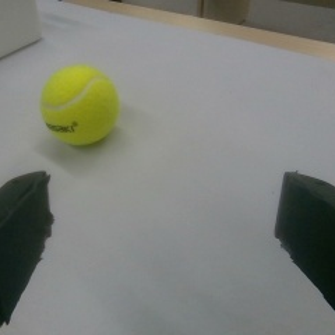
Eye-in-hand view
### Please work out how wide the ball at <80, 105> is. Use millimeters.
62

